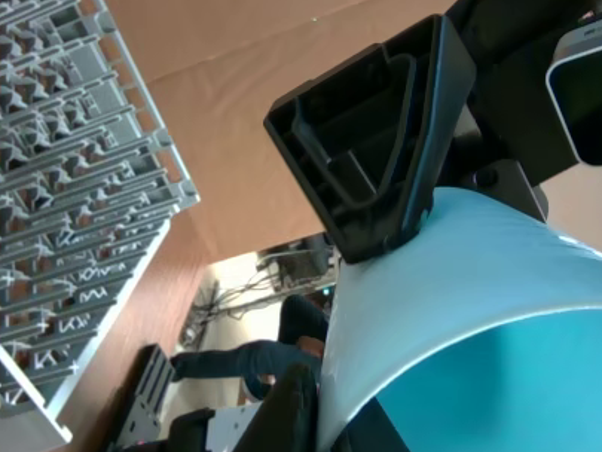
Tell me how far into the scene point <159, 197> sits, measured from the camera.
79.7 cm or so.

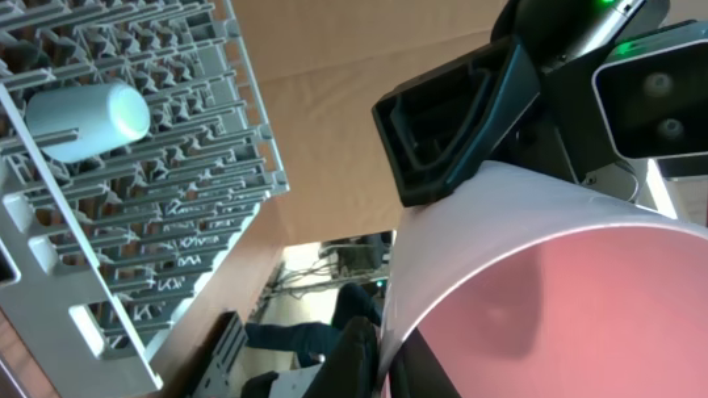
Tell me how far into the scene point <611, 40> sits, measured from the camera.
21.0 cm or so.

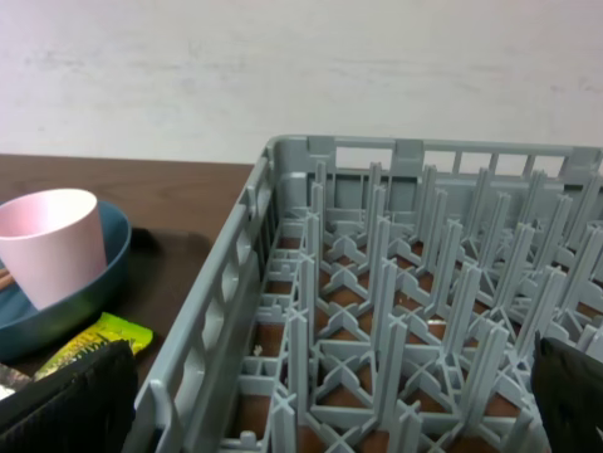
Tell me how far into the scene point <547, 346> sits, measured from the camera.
8.7 cm or so.

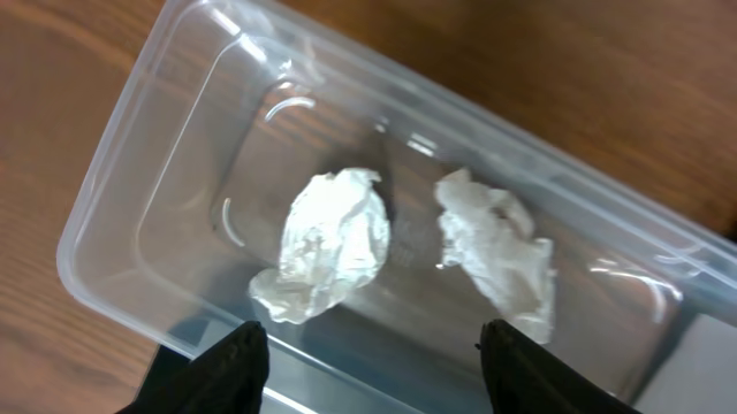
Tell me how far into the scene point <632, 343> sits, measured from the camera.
24.1 cm or so.

